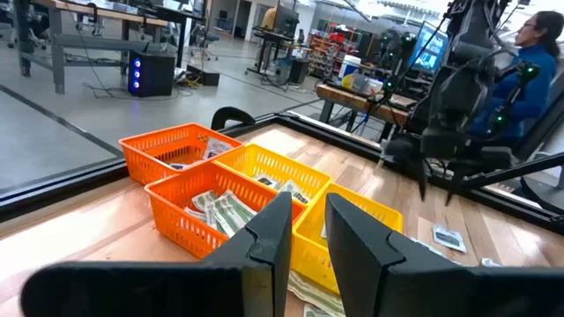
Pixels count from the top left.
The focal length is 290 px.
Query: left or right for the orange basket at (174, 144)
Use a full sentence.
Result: The lateral correction needed for the orange basket at (174, 144) is to the left.
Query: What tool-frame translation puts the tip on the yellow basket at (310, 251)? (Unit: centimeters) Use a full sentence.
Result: Relative to the jaws and in their own frame, the yellow basket at (310, 251) is 1.7 cm right, 13.6 cm down and 15.1 cm forward.
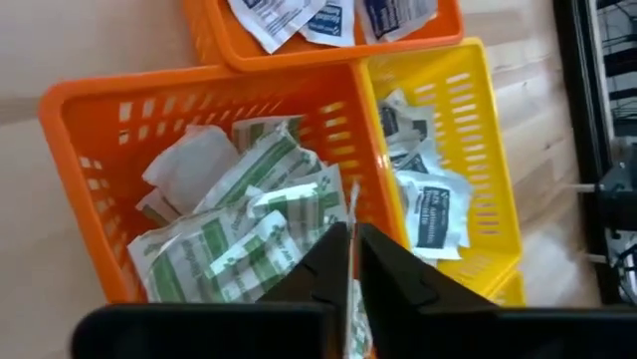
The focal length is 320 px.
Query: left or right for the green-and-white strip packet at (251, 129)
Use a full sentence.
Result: The lateral correction needed for the green-and-white strip packet at (251, 129) is to the left.
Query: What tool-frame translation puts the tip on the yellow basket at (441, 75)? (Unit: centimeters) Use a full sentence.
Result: Relative to the jaws and in their own frame, the yellow basket at (441, 75) is 7.3 cm right, 4.9 cm up and 14.0 cm forward.
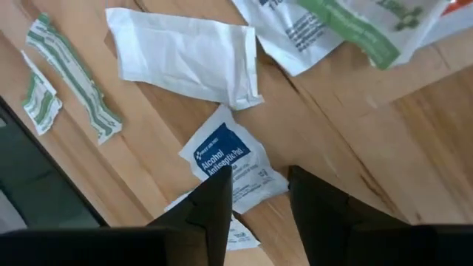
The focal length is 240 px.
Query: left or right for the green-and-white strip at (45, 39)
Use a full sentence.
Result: The lateral correction needed for the green-and-white strip at (45, 39) is to the left.
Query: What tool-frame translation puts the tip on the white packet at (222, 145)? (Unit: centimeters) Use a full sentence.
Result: Relative to the jaws and in their own frame, the white packet at (222, 145) is 2.0 cm left, 0.7 cm up and 1.7 cm forward.
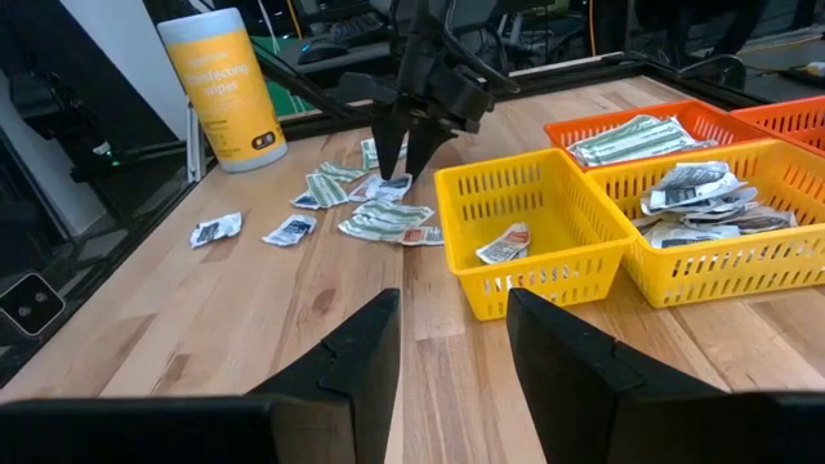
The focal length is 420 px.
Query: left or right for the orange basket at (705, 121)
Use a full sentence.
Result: The lateral correction needed for the orange basket at (705, 121) is to the right.
